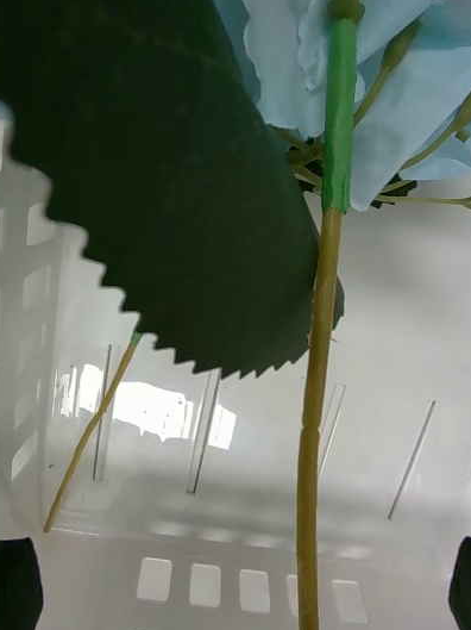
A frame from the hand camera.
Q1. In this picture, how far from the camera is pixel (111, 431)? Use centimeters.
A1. 23 centimeters or so.

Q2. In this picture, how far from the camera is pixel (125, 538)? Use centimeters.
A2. 24 centimeters or so.

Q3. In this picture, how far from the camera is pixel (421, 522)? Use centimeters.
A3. 25 centimeters or so.

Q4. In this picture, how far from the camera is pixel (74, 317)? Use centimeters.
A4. 21 centimeters or so.

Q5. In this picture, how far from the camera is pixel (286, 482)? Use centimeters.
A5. 24 centimeters or so.

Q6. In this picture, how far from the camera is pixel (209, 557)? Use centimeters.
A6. 24 centimeters or so.

